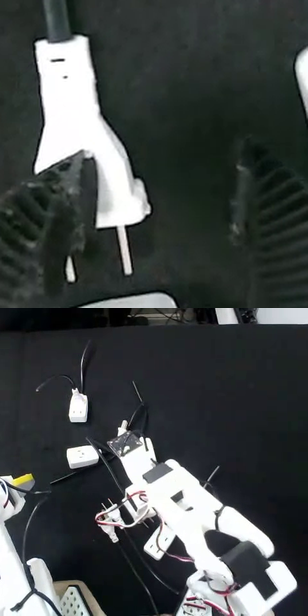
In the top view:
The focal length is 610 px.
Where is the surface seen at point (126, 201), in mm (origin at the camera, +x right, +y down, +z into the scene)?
(-6, 10, 129)

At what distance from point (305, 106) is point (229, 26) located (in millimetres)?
22

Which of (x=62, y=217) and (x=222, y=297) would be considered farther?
(x=222, y=297)

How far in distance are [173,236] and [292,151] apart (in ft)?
0.104

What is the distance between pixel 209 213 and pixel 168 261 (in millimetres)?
16

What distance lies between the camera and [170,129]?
12.2 centimetres

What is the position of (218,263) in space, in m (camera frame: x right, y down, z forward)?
(0.014, 0.024, 0.138)

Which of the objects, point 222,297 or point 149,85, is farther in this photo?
point 222,297

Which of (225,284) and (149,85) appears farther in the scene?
(225,284)

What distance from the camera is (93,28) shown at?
0.112 m

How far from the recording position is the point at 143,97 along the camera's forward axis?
118 mm

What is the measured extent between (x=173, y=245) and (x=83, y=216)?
2.3 cm

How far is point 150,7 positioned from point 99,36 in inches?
0.44

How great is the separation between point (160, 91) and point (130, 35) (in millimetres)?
13

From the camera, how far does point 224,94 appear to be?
0.386 ft

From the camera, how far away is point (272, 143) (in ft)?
0.406

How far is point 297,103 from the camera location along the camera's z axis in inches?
4.66

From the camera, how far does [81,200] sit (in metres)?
0.120

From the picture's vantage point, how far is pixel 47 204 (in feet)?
0.363

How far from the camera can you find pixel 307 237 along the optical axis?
0.336 ft

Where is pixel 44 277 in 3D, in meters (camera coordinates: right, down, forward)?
(-0.018, 0.020, 0.103)
